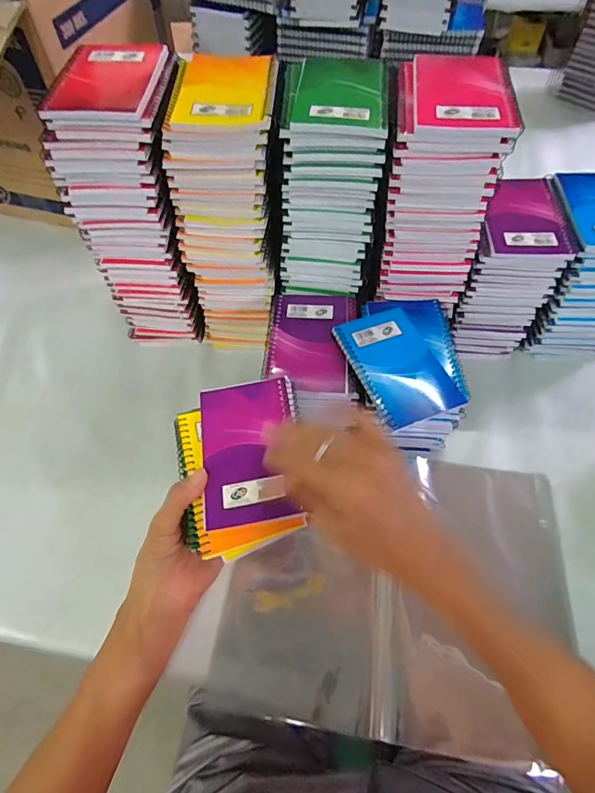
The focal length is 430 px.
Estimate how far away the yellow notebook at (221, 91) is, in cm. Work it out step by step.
Edges: (178, 91), (268, 91)
Real size: about 8.0 cm
Size in the image = 268 - 178 = 90 px
Distance = focal length * real size / size in the image = 430 * 8.0 / 90 = 38.2 cm
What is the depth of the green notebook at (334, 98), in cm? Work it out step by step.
Edges: (284, 98), (388, 98)
Real size: about 9.3 cm
Size in the image = 388 - 284 = 104 px
Distance = focal length * real size / size in the image = 430 * 9.3 / 104 = 38.5 cm
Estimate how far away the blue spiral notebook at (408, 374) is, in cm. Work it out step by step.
Edges: (376, 311), (434, 416)
Real size: about 11.8 cm
Size in the image = sqrt((434 - 376)^2 + (416 - 311)^2) = 120 px
Distance = focal length * real size / size in the image = 430 * 11.8 / 120 = 42.3 cm
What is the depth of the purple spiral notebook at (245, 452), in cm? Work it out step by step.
Edges: (247, 383), (255, 523)
Real size: about 11.9 cm
Size in the image = sqrt((255 - 247)^2 + (523 - 383)^2) = 140 px
Distance = focal length * real size / size in the image = 430 * 11.9 / 140 = 36.5 cm
